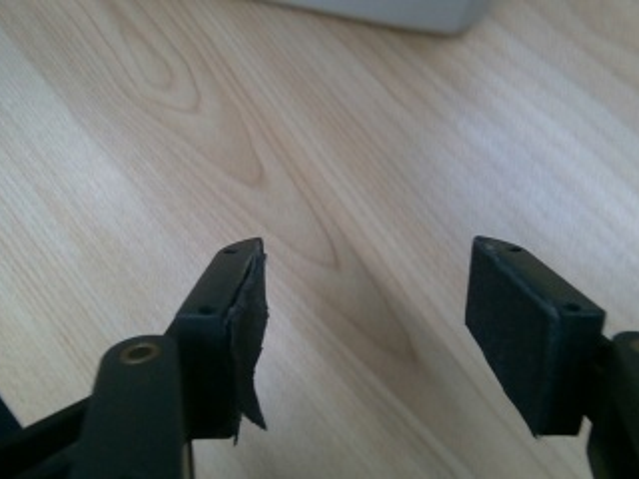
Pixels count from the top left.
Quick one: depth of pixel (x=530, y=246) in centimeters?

Looks like 14.6 centimetres.

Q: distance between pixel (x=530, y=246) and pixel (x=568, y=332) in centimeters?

The distance is about 8.7 centimetres.

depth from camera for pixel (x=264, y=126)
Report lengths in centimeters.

The depth is 15.8 centimetres.

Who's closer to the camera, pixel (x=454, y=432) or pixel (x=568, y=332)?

Looks like pixel (x=568, y=332).

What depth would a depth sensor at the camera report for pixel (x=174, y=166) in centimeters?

The camera is 15.9 centimetres from pixel (x=174, y=166).

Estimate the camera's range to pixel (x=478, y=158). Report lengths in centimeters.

About 15.0 centimetres.

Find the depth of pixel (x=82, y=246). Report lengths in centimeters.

15.9 centimetres from the camera.

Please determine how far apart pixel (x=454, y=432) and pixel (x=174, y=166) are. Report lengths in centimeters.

The distance is about 13.4 centimetres.

